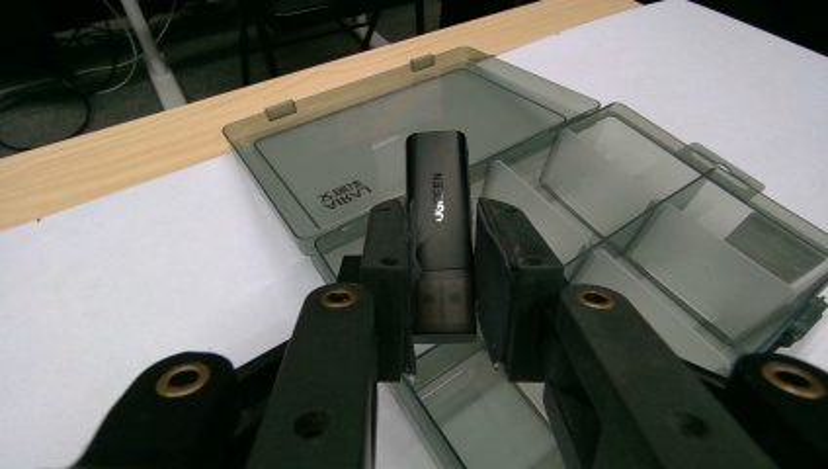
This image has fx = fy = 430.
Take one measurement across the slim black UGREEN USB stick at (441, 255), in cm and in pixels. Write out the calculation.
Real span ≈ 5.4 cm
Edge pixels: (436, 131), (445, 340)
Apparent span = √((445 - 436)² + (340 - 131)²) = 209 px
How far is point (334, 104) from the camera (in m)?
0.286
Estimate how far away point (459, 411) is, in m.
0.172
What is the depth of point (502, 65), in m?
0.308
